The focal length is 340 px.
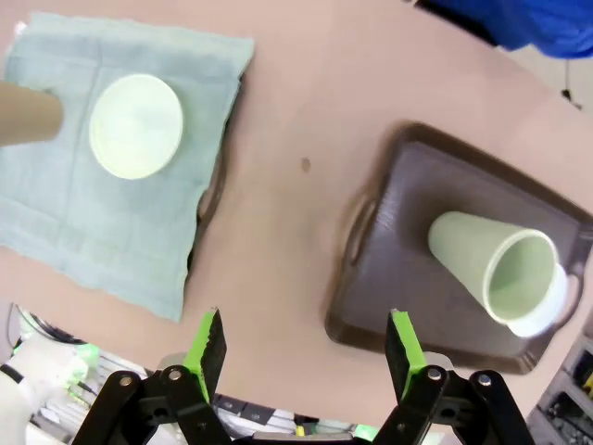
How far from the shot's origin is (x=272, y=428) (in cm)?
65.0

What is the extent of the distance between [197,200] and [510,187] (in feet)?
1.329

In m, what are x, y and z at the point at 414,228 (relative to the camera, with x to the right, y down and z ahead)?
(0.141, -0.002, 0.402)

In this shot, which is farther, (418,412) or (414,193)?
(414,193)

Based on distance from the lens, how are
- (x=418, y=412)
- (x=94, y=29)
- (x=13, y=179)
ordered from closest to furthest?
(x=418, y=412) < (x=94, y=29) < (x=13, y=179)

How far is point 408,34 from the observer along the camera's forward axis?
13.82 inches

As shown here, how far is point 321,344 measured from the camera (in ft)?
1.455

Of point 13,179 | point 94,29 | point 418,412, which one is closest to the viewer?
point 418,412

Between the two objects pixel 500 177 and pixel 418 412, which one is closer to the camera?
pixel 418 412

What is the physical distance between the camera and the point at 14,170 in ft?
1.213

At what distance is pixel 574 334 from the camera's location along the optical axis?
461 mm

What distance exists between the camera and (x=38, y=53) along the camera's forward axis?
1.078 ft

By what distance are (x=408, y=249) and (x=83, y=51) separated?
0.498m

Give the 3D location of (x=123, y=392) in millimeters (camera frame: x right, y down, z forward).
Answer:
(-54, 49, 84)

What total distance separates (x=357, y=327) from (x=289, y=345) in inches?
3.75

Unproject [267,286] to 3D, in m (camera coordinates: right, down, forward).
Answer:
(-0.042, 0.071, 0.422)

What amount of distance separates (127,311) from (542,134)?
64.7cm

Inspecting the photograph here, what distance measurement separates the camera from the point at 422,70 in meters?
0.362

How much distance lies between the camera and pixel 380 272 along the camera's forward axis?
41.5 centimetres

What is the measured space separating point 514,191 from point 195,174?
0.415 metres

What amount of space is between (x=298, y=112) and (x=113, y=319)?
388 millimetres

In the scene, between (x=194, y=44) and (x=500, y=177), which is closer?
(x=194, y=44)

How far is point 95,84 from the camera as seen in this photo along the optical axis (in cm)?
34.9
